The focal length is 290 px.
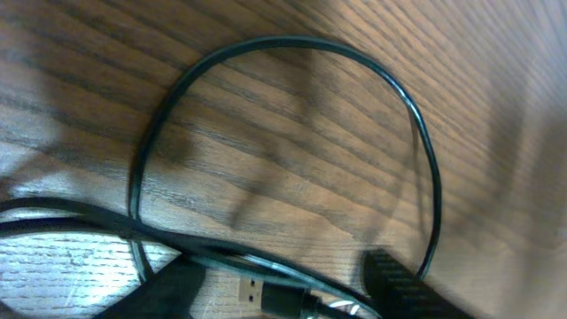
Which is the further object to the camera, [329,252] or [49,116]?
[329,252]

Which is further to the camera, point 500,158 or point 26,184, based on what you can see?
point 500,158

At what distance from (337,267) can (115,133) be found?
14.8 cm

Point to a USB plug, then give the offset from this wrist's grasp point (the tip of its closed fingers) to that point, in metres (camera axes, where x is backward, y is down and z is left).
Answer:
(257, 291), offset (-0.034, 0.026, 0.012)

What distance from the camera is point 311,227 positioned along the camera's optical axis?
162mm

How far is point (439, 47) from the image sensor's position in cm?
17.0

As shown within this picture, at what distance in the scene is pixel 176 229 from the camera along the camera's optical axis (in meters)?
0.123

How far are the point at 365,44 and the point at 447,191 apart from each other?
0.144 meters

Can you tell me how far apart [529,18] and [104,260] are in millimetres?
301

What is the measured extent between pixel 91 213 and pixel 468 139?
0.239 metres

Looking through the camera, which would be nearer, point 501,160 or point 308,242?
point 308,242

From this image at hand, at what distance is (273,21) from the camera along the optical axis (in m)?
0.117

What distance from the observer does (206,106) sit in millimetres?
114

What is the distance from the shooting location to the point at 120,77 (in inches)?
3.82

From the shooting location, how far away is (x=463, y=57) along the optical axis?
18.4cm

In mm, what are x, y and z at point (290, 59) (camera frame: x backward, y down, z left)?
(-125, -44, -2)

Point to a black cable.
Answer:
(221, 257)

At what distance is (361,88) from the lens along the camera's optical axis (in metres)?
0.150

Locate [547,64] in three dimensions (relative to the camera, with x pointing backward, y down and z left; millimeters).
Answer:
(-242, -81, -223)
